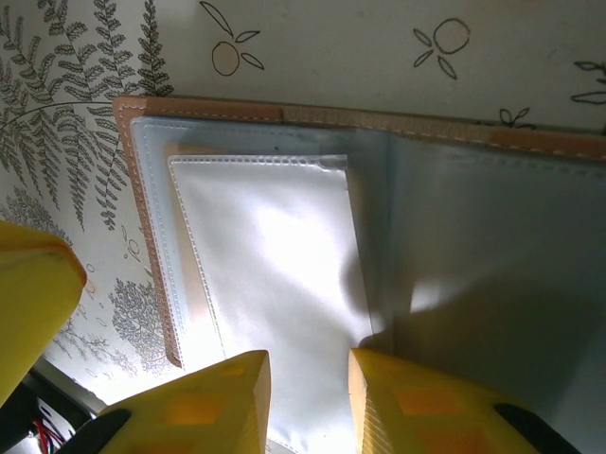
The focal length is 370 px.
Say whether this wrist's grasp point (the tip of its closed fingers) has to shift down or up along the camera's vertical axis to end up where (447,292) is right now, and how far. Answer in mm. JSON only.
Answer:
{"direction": "up", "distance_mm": 21}

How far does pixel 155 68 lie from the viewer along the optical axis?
103mm

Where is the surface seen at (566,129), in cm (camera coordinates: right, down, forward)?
(4.3, -1.6, 6.0)

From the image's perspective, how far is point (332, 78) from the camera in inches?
3.05

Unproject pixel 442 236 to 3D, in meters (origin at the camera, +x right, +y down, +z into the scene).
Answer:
(0.028, 0.002, 0.075)

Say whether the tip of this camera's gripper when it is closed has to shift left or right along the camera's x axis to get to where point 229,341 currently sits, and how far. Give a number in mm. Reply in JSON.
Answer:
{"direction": "left", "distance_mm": 27}

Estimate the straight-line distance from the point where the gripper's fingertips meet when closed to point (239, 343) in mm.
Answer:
37

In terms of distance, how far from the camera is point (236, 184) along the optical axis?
3.68 inches

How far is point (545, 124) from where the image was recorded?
0.061 meters

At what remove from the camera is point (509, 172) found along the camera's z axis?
0.065 metres

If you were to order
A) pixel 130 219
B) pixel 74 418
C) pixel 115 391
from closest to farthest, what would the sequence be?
pixel 130 219 < pixel 115 391 < pixel 74 418

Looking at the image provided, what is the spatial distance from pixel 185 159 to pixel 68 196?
8.9 cm

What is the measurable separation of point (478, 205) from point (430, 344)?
0.118 feet

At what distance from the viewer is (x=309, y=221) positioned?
0.086m

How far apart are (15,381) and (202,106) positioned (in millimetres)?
77

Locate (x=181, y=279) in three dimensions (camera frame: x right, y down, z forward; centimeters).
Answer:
(-4.4, 1.9, 13.1)

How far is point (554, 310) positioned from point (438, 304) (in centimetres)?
2.1

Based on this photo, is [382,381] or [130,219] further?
[130,219]

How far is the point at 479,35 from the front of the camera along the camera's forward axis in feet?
0.201

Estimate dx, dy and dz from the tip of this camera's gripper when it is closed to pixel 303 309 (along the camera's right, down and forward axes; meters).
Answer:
(-0.002, -0.013, 0.006)

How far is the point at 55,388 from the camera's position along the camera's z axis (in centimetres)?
28.3

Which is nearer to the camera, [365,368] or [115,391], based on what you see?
[365,368]

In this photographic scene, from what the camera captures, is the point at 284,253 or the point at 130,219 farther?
the point at 130,219

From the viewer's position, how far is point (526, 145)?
0.063 metres

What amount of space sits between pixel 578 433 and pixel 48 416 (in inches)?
14.29

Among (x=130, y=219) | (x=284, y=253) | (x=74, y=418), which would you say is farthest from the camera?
(x=74, y=418)
